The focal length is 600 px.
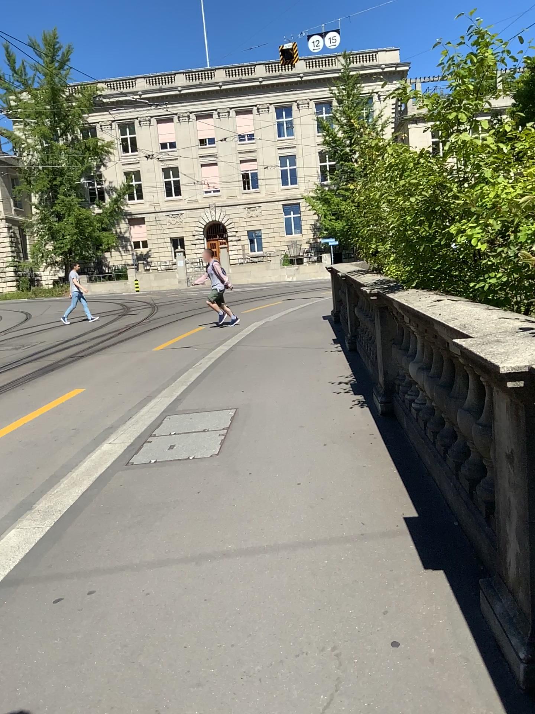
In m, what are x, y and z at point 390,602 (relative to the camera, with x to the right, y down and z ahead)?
(0.48, 0.99, 2.38)

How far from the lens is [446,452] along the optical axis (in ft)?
10.5

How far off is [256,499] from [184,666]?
1444 millimetres

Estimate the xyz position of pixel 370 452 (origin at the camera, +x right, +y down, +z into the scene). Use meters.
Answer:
(0.72, 0.69, 4.22)

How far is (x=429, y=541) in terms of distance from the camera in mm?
2801

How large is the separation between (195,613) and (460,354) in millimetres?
1497

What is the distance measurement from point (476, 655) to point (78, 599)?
1.69 m

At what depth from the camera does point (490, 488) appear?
2623mm

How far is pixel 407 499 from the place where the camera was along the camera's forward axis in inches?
131

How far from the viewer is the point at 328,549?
285cm

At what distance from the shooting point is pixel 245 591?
8.45ft

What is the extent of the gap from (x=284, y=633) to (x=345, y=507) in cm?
111

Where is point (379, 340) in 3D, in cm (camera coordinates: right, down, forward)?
(92, -12, 498)

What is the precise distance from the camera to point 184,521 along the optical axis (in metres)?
3.36

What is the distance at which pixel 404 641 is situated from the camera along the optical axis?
214cm

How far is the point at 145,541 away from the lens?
317 centimetres

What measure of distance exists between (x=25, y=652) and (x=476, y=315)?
7.52ft
